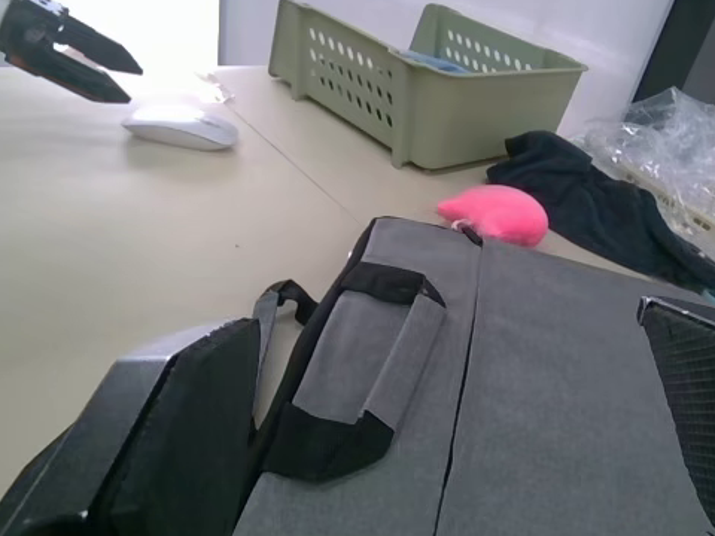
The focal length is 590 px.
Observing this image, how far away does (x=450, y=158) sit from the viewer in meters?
0.640

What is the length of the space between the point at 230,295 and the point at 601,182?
400 mm

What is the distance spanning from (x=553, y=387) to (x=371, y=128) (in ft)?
1.394

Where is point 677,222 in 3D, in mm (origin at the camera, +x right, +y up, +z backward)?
(316, 45, -560)

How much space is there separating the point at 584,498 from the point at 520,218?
0.276m

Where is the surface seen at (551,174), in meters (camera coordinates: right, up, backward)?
(0.204, 0.098, -0.607)

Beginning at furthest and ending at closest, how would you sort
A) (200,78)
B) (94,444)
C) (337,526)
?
(200,78)
(337,526)
(94,444)

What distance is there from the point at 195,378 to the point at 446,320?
11.51 inches

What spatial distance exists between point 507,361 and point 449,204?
218mm

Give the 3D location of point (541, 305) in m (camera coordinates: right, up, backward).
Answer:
(0.125, -0.026, -0.391)

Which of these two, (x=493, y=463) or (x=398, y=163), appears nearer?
(x=493, y=463)

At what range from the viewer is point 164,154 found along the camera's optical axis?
1.858ft

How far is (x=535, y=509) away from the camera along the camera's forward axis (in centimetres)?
25.4

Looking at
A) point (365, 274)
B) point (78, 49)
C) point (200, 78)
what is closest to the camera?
point (365, 274)

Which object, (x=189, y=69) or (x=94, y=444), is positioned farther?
(x=189, y=69)

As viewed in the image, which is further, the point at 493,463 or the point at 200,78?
the point at 200,78

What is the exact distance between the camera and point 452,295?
38.2cm

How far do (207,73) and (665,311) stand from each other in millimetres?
772

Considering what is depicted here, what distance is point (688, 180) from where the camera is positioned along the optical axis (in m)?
0.604

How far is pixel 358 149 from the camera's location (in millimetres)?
656

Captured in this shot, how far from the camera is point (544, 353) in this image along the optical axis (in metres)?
0.346

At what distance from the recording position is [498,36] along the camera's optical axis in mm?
792

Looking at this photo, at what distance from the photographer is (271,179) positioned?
56.5 cm
